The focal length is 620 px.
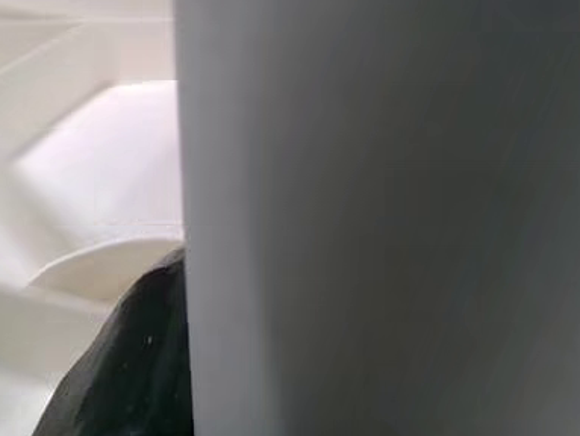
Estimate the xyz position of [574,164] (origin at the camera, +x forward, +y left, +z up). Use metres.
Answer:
(0.048, -0.022, 0.004)

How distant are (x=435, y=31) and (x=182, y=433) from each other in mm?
41

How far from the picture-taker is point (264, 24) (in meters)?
0.044

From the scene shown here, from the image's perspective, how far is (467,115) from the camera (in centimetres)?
4.7

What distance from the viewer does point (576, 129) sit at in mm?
47

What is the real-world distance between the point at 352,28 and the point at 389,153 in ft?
0.034

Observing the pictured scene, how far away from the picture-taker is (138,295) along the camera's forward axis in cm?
6.9

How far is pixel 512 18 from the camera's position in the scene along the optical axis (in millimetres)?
44

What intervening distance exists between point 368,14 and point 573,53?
1.5 cm

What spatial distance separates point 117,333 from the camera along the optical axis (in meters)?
0.065

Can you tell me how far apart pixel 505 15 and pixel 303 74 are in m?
0.015

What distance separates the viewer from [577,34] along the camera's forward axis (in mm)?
44

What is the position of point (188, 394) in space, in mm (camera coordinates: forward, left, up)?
(59, 10, -17)

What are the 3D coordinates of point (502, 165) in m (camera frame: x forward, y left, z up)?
(0.049, -0.017, 0.004)

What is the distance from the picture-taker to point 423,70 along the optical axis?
0.046 meters

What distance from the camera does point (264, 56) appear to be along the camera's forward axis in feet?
0.150
